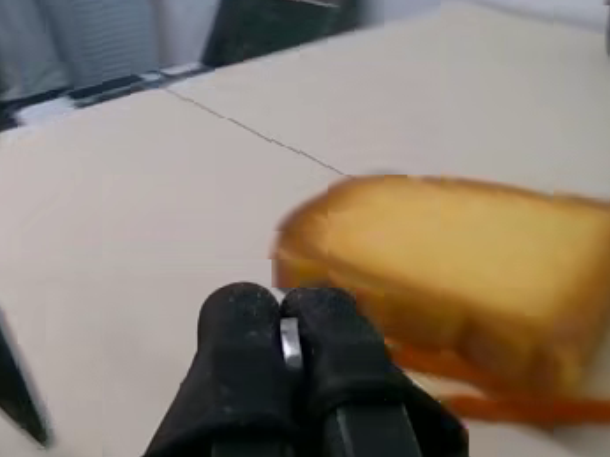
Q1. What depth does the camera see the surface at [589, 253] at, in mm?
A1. Depth: 279 millimetres.

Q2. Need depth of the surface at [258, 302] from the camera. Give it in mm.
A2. 90 millimetres.

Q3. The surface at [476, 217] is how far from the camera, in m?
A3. About 0.310 metres.

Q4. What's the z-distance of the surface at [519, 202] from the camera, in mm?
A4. 321 millimetres, roughly.

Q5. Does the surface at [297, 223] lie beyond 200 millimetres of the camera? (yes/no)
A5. yes

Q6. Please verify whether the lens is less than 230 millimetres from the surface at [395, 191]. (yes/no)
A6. no

